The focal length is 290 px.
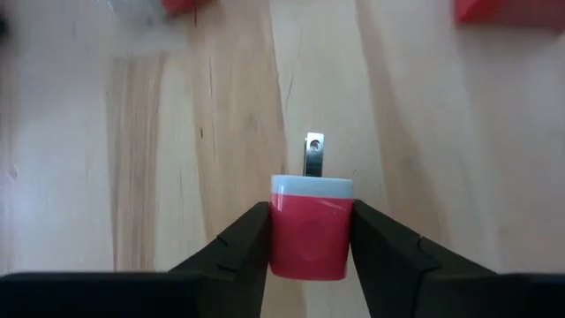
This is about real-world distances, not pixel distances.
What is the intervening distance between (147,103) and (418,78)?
0.133 meters

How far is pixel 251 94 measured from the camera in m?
0.139

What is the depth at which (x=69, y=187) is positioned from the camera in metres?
0.136

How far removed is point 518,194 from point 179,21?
0.604 feet

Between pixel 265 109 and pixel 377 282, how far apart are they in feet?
0.297

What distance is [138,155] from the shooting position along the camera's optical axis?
13.7 cm

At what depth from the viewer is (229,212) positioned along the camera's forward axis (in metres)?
0.133

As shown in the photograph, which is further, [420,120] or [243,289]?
[420,120]

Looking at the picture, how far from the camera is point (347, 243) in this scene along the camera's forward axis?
0.316 feet

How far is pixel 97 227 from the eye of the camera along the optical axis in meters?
0.134

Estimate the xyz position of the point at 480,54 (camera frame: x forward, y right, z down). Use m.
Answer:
(0.139, 0.096, -0.053)

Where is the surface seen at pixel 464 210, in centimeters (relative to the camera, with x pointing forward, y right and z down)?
(13.1, 8.3, 2.3)

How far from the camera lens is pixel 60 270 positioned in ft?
0.433

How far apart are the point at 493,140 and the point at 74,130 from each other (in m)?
0.202

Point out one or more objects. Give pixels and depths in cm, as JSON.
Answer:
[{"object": "red plug", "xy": [308, 228], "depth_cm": 9.4}]

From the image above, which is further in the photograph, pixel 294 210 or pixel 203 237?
pixel 203 237

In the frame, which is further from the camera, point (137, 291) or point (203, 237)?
point (203, 237)

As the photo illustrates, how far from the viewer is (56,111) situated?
0.460 feet
